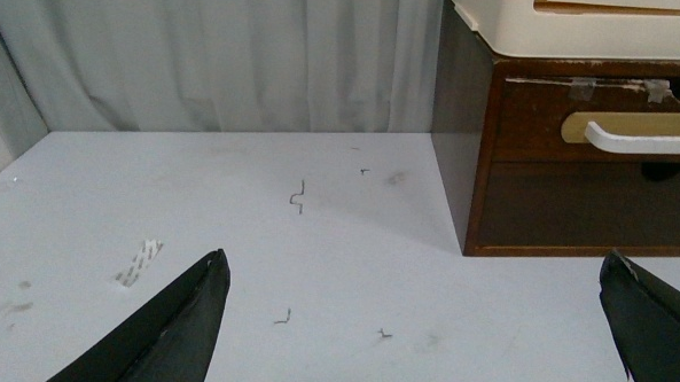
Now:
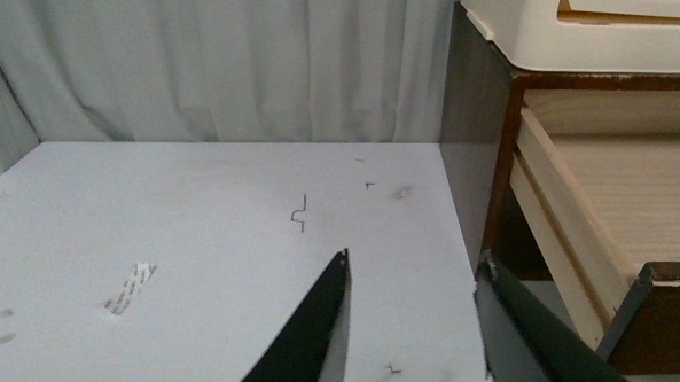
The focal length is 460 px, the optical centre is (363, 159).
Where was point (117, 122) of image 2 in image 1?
[123, 112]
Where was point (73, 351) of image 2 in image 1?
[88, 318]
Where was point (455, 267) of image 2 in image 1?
[444, 245]
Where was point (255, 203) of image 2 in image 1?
[255, 188]
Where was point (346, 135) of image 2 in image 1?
[343, 126]
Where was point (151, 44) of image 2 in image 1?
[157, 37]
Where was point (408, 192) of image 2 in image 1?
[401, 177]
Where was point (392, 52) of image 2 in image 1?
[386, 45]
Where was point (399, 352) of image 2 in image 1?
[390, 319]
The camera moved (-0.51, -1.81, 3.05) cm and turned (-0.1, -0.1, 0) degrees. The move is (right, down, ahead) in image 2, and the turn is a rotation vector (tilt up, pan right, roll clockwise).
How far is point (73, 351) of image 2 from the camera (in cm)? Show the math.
Same point in image 1: (88, 318)
Lens distortion: small
Corrected for the turn = (88, 318) rotated by (0.1, 0.1, 0) degrees = (89, 317)
Shift in y = 317 - 351 = -34 px
Pixels from centre = 317 - 159 = 158 px
Depth = (focal length × move down - pixels from centre × move ahead) / shift = (460 × (-1.81) - 158 × 3.05) / (-34) = (-832.6 - 481.9) / (-34) = -1314.5 / (-34) = 38.7 cm
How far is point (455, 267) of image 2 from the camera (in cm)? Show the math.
Same point in image 1: (444, 245)
Lens distortion: small
Corrected for the turn = (444, 245) rotated by (0.1, 0.1, 0) degrees = (445, 244)
Shift in y = 244 - 267 = -23 px
Pixels from centre = 244 - 159 = 85 px
Depth = (focal length × move down - pixels from centre × move ahead) / shift = (460 × (-1.81) - 85 × 3.05) / (-23) = (-832.6 - 259.25) / (-23) = -1091.85 / (-23) = 47.5 cm
